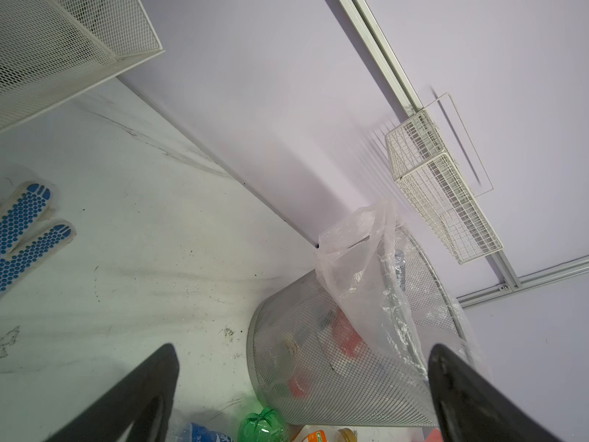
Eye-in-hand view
Operator: Is the point at column 233, row 125 or is the point at column 530, row 253 the farther one from the camera?
Robot: the point at column 530, row 253
Operator: What's the camera's distance to the point at column 373, row 125?
Robot: approx. 0.512 m
Operator: Depth check: which is nearer the camera, the point at column 126, row 22 or the point at column 209, row 23?
Robot: the point at column 126, row 22
